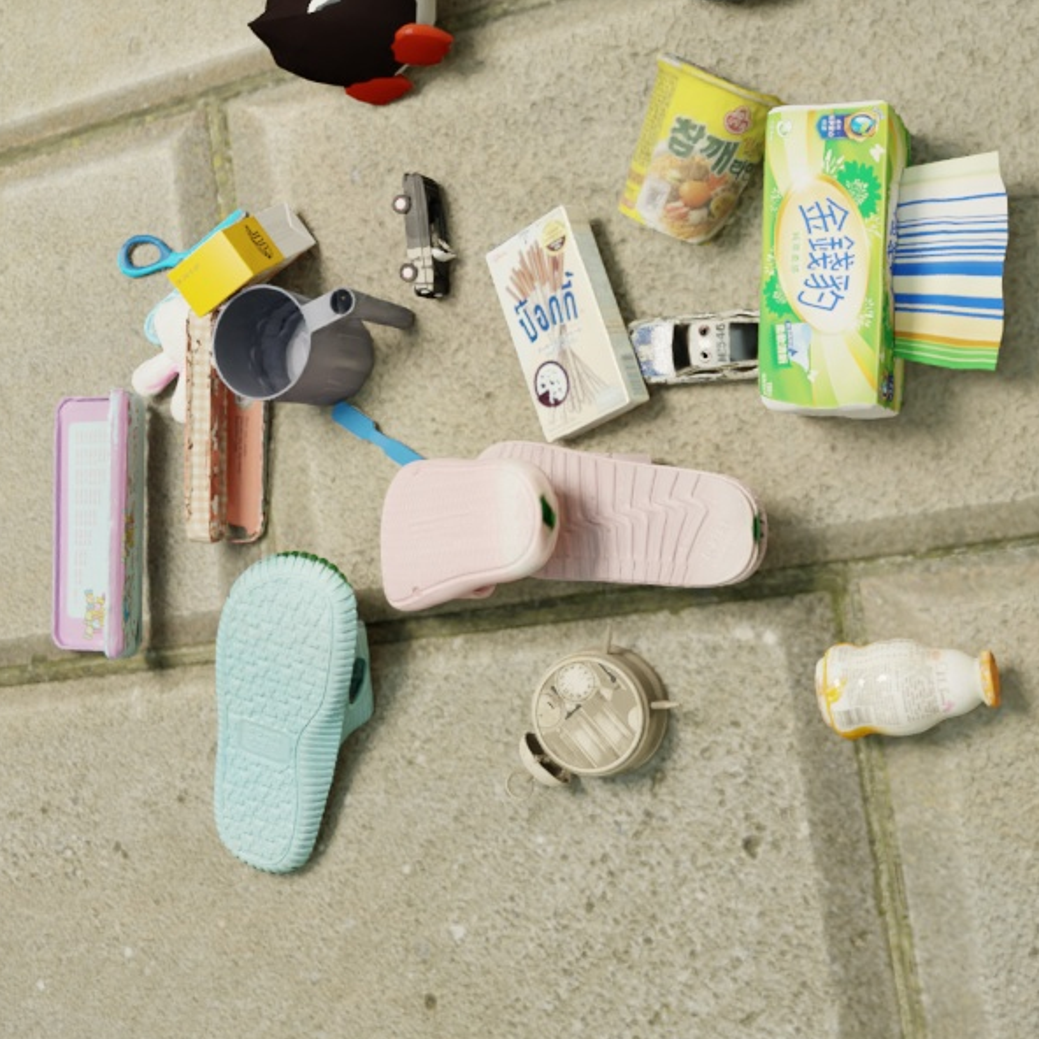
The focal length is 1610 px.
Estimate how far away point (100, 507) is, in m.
1.271
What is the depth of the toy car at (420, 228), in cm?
119.5
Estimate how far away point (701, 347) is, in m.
1.084
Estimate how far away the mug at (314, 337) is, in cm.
119.8
